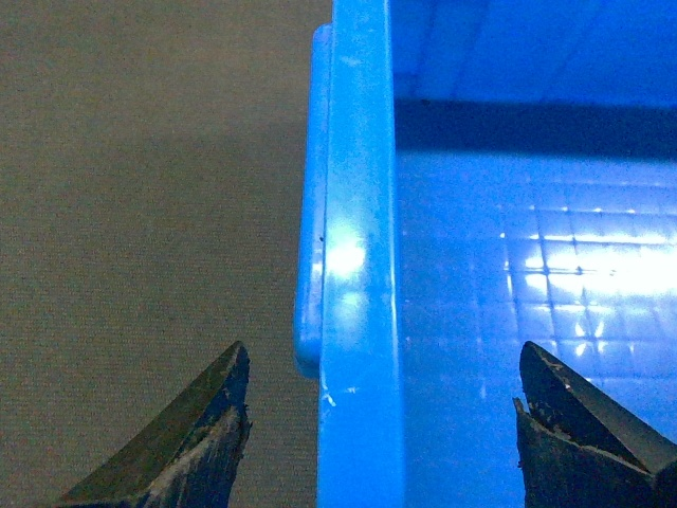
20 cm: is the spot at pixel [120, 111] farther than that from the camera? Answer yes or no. Yes.
